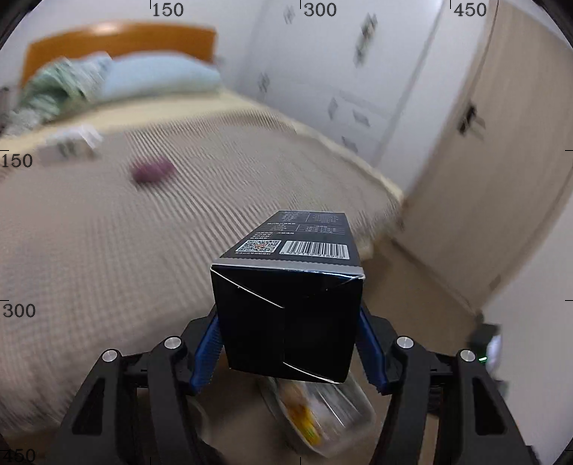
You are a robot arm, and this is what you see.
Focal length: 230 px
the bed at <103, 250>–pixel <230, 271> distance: 28 cm.
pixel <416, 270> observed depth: 123 cm.
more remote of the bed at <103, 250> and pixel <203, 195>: Pixel <203, 195>.
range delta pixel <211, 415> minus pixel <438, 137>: -58 cm.
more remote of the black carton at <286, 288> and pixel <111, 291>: Pixel <111, 291>.
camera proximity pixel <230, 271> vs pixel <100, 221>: Pixel <230, 271>.
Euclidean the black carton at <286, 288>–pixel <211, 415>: 59 cm.
